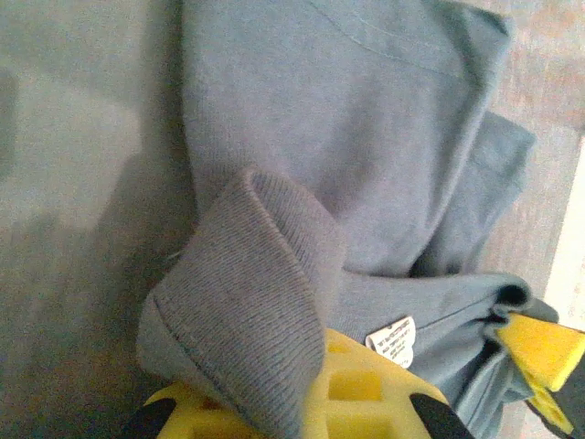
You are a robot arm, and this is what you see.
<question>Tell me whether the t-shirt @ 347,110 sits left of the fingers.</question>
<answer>nope</answer>
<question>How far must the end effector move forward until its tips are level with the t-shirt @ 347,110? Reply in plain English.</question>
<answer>To be level with the t-shirt @ 347,110, the gripper must still advance 2.2 in.</answer>
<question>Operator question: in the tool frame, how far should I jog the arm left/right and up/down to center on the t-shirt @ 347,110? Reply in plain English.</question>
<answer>Aligning the claw with the t-shirt @ 347,110 in the end effector's frame takes 0.7 in right and 2.1 in up.</answer>
